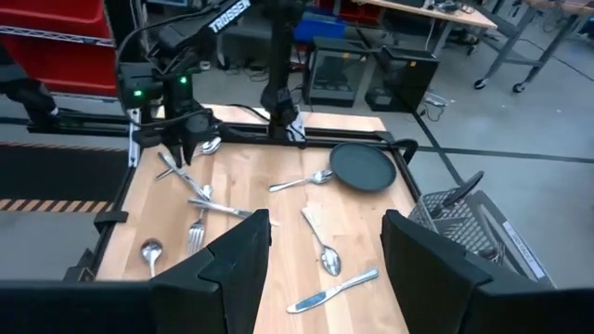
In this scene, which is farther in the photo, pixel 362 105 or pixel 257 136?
pixel 362 105

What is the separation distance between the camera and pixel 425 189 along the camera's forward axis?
2.11 meters

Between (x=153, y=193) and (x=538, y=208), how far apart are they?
8.349 ft

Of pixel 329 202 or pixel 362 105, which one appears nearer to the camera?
pixel 329 202

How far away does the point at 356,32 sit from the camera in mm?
3662

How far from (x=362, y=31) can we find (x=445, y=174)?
2.27 metres

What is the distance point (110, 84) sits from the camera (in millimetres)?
1605

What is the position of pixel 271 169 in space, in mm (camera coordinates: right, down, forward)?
(-73, 3, 815)

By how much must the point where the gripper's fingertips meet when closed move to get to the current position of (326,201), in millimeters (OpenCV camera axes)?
(60, 66, 651)

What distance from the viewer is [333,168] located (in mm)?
814

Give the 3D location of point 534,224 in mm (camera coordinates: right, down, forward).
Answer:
(1600, 385, 2016)

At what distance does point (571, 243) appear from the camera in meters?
1.94

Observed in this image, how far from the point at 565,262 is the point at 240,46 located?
2.98 meters

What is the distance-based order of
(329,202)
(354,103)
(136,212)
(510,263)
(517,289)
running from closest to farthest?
(517,289) → (510,263) → (136,212) → (329,202) → (354,103)

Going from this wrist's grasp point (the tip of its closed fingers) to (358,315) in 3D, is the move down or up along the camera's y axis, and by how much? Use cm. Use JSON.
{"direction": "down", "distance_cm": 26.2}

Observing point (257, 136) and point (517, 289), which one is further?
point (257, 136)

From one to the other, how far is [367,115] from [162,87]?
7.804 ft

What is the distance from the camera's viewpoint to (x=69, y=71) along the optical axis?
1.59m

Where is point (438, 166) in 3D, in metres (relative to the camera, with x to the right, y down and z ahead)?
(1.091, -0.014, 2.329)

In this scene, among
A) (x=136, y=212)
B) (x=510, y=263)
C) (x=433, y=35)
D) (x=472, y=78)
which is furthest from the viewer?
(x=472, y=78)

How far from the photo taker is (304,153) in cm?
88.0

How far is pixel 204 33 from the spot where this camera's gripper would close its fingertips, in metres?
0.53

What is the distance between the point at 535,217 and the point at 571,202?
1.489 feet

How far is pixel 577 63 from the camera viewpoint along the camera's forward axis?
15.521ft

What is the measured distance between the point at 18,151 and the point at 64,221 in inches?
25.59

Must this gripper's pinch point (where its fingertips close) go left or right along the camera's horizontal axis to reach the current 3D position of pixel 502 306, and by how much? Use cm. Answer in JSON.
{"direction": "right", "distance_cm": 2.5}

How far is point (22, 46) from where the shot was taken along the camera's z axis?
1.51 meters
